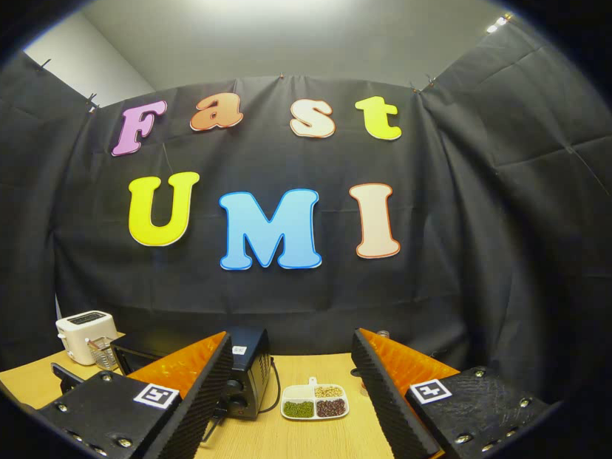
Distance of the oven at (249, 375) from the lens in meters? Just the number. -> 0.361
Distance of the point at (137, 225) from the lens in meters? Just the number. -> 0.782
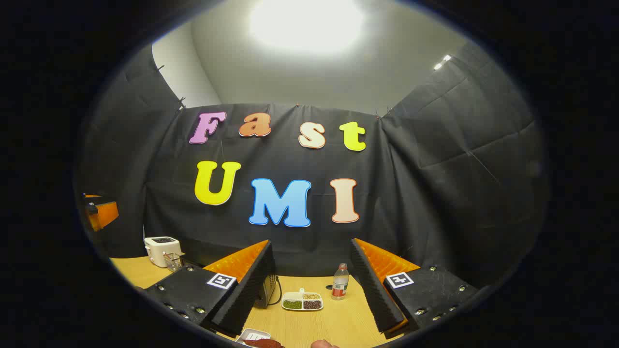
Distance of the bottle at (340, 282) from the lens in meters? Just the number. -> 0.466
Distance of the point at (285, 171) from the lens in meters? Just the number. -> 0.989
